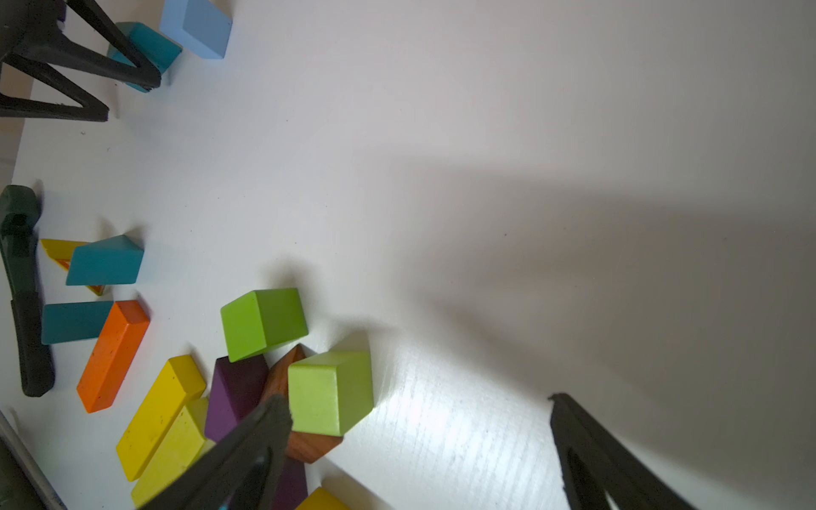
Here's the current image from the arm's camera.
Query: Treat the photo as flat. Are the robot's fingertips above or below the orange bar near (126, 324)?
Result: The robot's fingertips appear below the orange bar near (126, 324) in the photo.
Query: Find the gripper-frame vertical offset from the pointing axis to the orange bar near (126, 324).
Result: It's 2.3 inches down.
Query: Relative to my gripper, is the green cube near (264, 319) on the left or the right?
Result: Left.
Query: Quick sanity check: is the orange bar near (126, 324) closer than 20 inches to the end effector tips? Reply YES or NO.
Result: YES
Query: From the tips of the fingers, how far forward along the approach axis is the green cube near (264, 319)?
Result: Looks like 2.3 inches.
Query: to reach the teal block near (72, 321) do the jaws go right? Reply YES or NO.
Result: NO
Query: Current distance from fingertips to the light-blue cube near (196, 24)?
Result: My estimate: 10.9 inches.
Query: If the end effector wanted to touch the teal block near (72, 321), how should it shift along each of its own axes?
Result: Move 11.0 inches left, 2.5 inches down and 4.7 inches forward.
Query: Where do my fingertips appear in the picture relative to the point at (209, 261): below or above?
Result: In the picture, the fingertips are below the point at (209, 261).
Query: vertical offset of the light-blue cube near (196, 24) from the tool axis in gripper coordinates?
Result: You'd move 5.2 inches up.
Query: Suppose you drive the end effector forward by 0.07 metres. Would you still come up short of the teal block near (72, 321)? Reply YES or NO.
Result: YES
